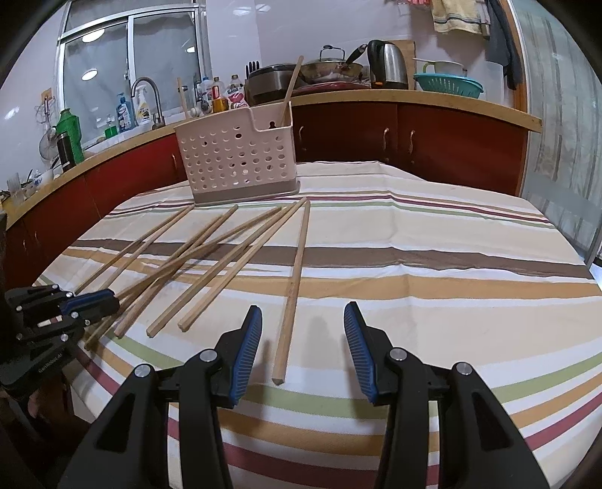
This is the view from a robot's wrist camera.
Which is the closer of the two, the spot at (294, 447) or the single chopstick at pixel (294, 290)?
the spot at (294, 447)
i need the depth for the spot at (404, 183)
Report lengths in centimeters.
approximately 34.7 centimeters
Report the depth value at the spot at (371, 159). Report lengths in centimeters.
approximately 67.1 centimeters
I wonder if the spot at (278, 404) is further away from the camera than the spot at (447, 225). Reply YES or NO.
NO
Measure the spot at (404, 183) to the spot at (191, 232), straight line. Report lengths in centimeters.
approximately 33.9 centimeters
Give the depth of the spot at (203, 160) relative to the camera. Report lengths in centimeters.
approximately 31.7 centimeters
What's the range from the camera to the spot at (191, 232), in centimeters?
approximately 28.8 centimeters
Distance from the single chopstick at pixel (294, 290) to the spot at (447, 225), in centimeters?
approximately 19.9 centimeters
